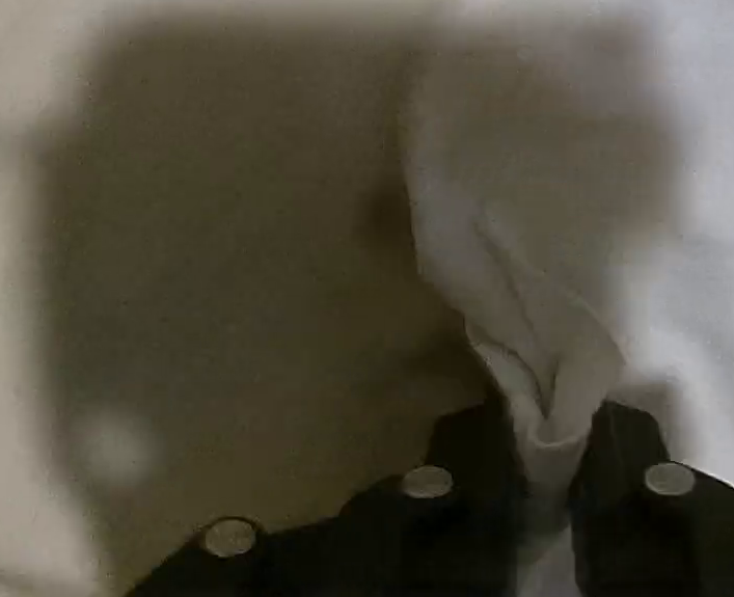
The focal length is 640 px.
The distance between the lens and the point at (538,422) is 10 cm.
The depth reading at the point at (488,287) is 10 cm.
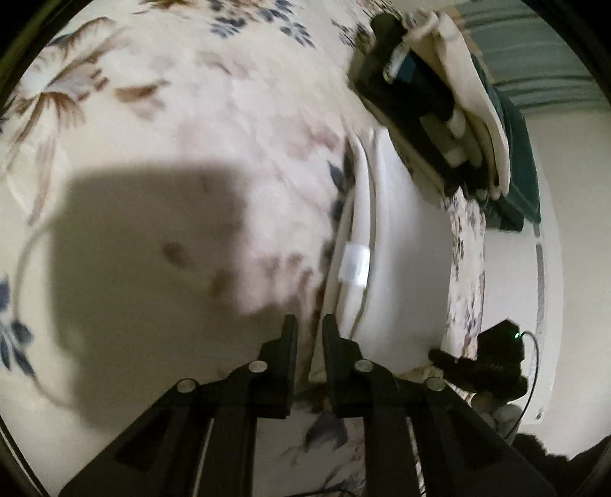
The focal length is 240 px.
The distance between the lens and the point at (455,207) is 47 cm.
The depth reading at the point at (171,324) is 11 cm.
